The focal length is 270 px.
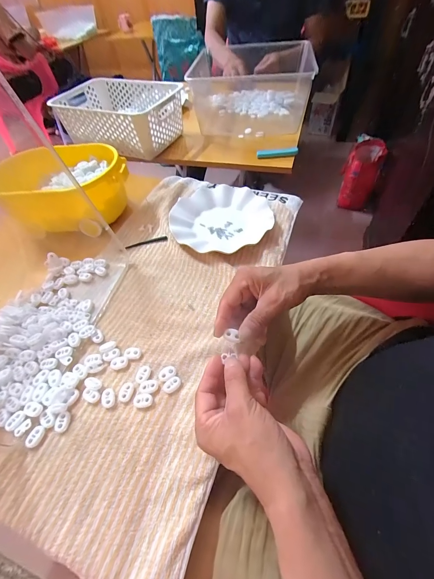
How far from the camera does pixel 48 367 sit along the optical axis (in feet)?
1.131

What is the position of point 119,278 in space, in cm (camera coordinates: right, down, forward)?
(-16.1, -1.9, 44.3)

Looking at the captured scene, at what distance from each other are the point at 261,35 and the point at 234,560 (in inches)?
80.82

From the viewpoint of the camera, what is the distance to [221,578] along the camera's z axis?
0.249 m

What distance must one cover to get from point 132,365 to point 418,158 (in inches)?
53.13

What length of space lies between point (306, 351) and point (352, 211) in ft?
3.779

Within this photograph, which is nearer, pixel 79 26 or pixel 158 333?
pixel 158 333

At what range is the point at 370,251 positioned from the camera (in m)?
0.348

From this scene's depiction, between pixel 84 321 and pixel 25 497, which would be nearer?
pixel 25 497

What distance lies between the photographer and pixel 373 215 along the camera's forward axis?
1.272 meters

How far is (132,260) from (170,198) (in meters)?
0.164

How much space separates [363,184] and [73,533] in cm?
141.2

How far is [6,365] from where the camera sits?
358 millimetres

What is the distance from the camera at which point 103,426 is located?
308 mm

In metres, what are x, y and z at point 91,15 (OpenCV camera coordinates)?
(-0.833, -1.825, 1.782)

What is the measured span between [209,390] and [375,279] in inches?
9.68

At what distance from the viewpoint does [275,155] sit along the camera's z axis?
2.092ft

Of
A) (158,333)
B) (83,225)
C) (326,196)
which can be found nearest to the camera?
(158,333)

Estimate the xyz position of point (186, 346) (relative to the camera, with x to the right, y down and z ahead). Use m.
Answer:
(-0.041, 0.077, 0.359)

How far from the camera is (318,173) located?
132.6 centimetres

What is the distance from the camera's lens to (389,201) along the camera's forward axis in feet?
4.046

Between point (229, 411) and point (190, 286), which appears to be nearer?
point (229, 411)

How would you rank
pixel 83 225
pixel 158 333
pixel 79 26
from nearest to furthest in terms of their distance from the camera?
pixel 158 333 → pixel 83 225 → pixel 79 26
